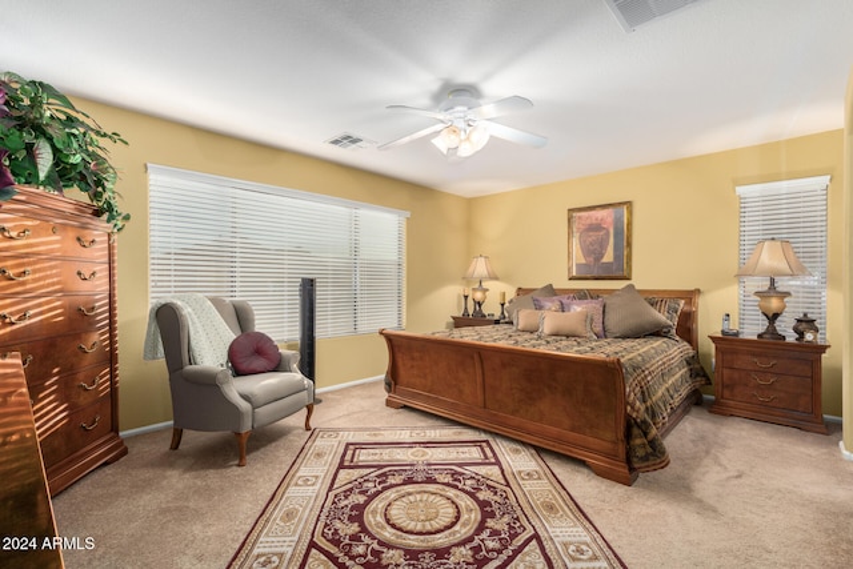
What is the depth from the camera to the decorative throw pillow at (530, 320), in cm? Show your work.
Edges: (515, 320), (541, 320)
True size parallel to the image plane ≈ 27.0 cm
Size in pixels = 541 − 515 = 26 px
Focal length ≈ 400 px
Distance = focal length × true size / size in pixels = 400 × 27.0 / 26 = 415.4 cm
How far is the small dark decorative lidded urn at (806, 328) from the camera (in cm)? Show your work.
Edges: (805, 312), (805, 341)
True size parallel to the image plane ≈ 24.1 cm
Size in pixels = 341 − 312 = 29 px
Distance = focal length × true size / size in pixels = 400 × 24.1 / 29 = 332.4 cm
